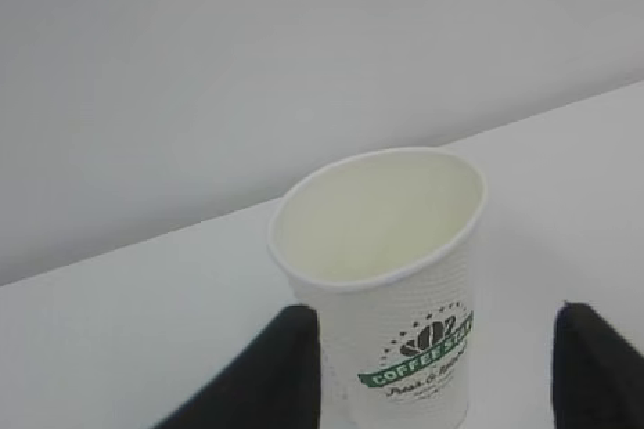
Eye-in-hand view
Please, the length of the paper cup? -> 12.5cm
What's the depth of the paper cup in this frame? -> 32.1cm
